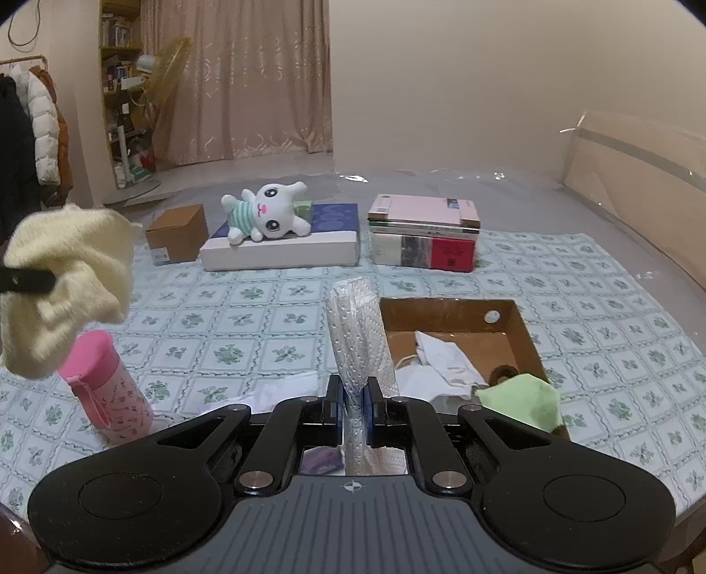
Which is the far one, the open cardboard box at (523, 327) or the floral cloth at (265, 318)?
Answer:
The floral cloth.
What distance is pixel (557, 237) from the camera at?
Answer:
Approximately 82.6 centimetres.
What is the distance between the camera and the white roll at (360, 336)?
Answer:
Approximately 12.8 centimetres.
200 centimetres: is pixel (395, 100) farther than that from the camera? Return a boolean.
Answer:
False
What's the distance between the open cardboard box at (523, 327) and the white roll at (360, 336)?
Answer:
Approximately 37.4 centimetres.
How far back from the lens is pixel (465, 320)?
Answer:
Approximately 48.5 centimetres.
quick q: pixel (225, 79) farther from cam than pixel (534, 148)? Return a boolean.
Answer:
True
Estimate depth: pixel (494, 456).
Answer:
Approximately 6.1 centimetres.
